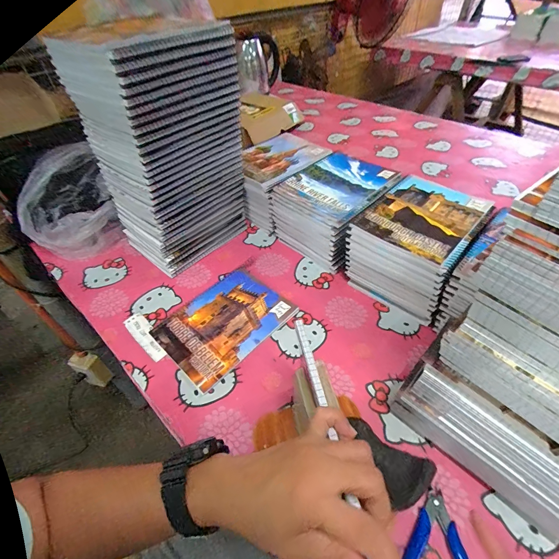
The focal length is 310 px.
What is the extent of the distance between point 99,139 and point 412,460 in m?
0.609

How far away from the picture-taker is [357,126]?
3.423ft

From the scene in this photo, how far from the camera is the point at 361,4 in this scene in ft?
4.964

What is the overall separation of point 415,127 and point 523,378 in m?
1.015

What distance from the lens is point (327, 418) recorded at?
241mm

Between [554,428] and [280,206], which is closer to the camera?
[554,428]

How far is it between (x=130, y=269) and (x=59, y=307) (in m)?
0.399

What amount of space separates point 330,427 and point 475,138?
1.045 m

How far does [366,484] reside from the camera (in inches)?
7.84

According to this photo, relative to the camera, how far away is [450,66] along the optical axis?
1.668 m

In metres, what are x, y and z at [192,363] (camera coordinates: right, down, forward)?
(-0.127, 0.124, 0.450)

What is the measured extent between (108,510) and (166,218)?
38.7cm

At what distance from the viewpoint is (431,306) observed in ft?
1.507

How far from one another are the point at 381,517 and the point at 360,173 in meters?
0.532

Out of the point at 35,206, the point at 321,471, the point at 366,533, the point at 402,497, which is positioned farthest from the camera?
the point at 35,206

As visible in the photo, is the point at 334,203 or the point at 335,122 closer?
the point at 334,203

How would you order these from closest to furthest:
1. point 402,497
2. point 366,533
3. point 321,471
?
point 366,533 < point 321,471 < point 402,497

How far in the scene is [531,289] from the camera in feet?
0.649

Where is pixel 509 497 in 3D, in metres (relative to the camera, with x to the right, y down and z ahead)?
(0.245, 0.232, 0.326)

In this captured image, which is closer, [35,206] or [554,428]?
[554,428]

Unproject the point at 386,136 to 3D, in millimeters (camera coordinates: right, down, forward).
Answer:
(343, -457, 981)

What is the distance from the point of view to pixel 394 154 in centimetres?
87.8

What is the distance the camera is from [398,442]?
373 millimetres
